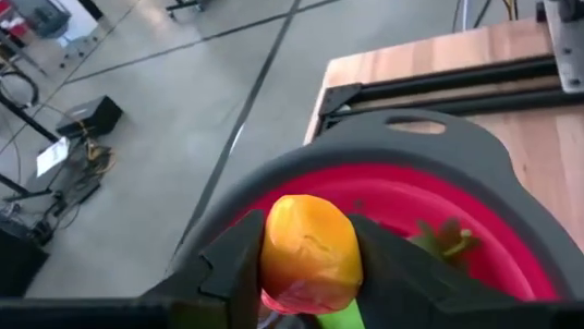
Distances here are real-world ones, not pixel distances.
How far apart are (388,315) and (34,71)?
6.087 meters

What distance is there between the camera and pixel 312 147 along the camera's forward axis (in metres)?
0.219

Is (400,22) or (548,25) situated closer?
(548,25)

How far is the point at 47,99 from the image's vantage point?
160.31 inches

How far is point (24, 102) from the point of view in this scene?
2.734 meters

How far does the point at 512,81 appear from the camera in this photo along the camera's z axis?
0.452 metres

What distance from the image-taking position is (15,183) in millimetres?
2530

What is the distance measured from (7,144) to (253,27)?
294.9 centimetres

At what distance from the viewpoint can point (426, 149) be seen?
0.184m

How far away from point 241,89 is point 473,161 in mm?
2370

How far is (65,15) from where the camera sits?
449.6 cm

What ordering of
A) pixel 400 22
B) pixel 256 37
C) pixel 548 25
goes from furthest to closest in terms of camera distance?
pixel 256 37 → pixel 400 22 → pixel 548 25

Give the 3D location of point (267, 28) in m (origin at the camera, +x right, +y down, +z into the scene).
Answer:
(-0.204, -1.099, 2.848)

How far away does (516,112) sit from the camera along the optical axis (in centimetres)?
42.7

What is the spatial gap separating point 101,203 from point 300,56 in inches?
65.78

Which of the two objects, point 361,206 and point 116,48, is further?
point 116,48

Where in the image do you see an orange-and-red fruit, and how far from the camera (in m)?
[311, 251], 0.083 m

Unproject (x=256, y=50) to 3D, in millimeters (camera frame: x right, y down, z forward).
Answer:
(-276, -873, 2694)
